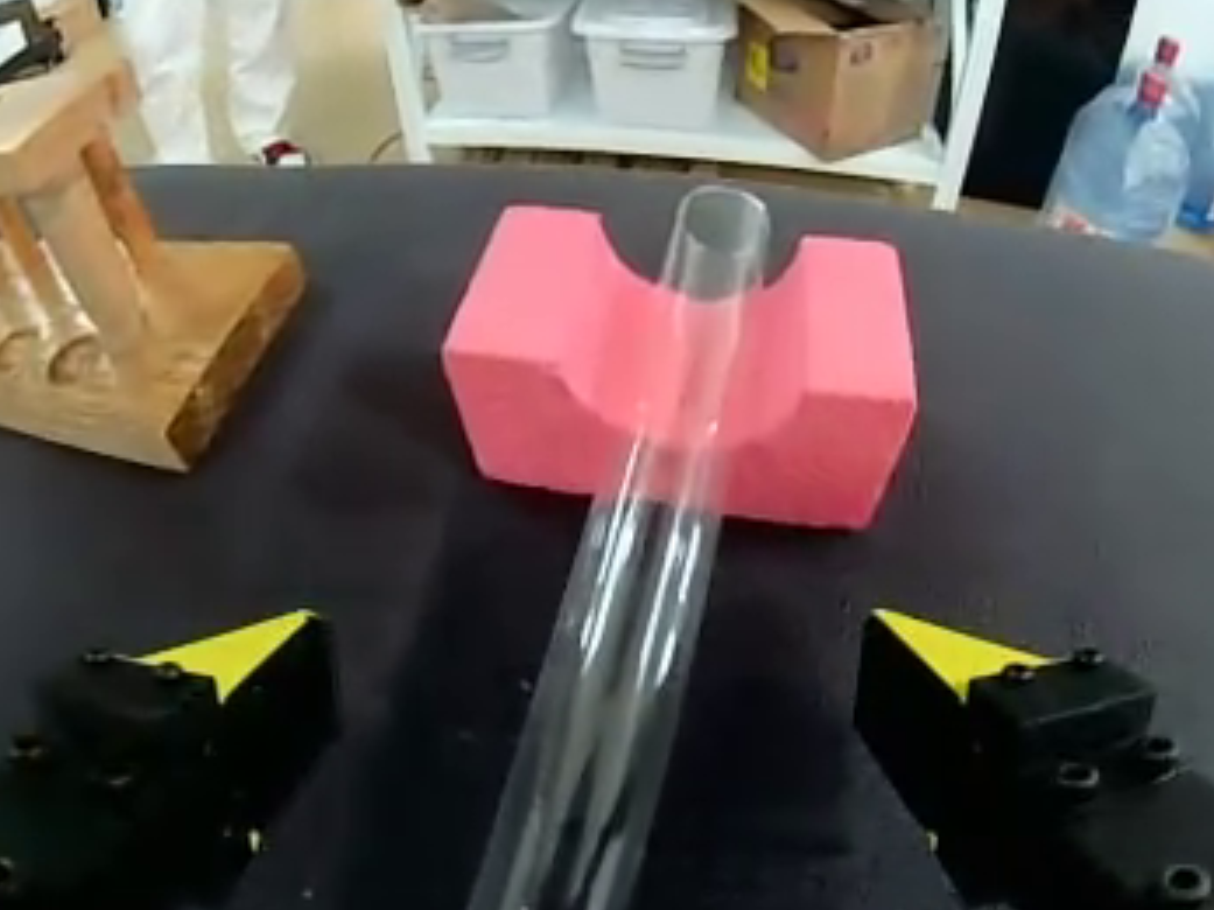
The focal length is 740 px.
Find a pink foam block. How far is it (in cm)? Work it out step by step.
Pixel: (837, 393)
Endpoints: (446, 342), (915, 392)
Apparent size = √((915 - 446)² + (392 - 342)²) = 472 px
Real size ≈ 7.8 cm
Depth = focal length × real size / apparent size = 740 × 7.8 / 472 = 12.2 cm
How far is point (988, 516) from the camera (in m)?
0.139
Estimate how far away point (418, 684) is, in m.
0.117
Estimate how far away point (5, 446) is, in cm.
15.1
